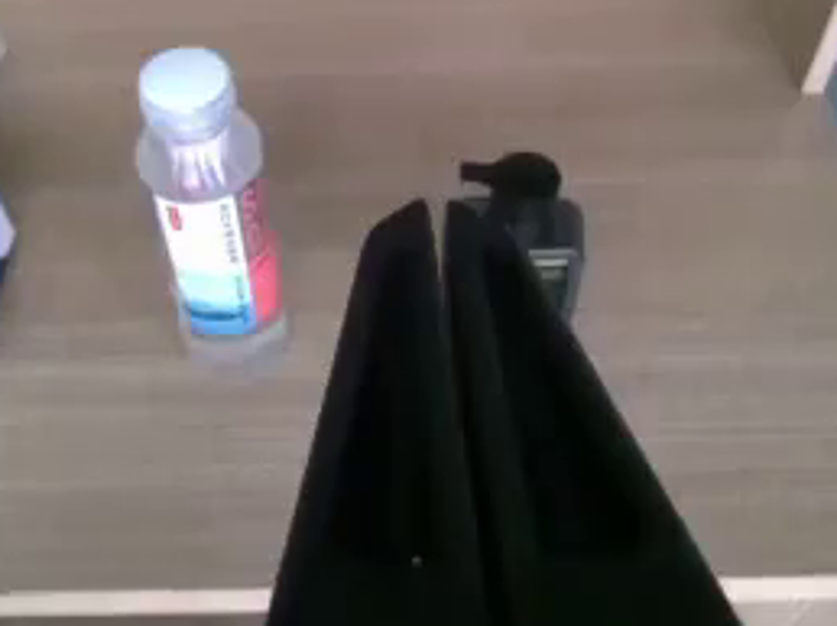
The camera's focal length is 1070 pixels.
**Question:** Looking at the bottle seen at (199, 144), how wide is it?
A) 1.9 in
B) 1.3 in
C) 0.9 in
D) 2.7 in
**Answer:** A

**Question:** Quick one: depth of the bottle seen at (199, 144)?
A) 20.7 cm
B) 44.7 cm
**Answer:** B

